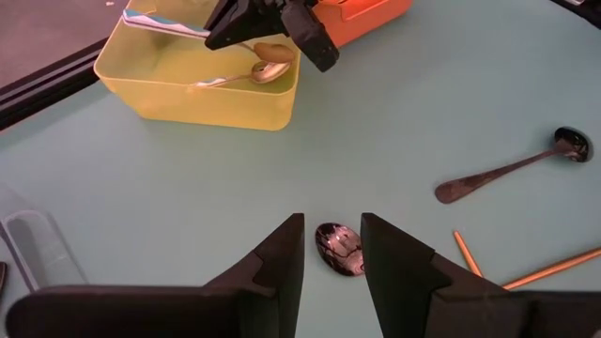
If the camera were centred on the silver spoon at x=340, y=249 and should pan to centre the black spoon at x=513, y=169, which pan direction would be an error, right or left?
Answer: left
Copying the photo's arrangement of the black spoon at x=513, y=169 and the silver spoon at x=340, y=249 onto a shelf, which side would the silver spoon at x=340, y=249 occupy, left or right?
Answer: left
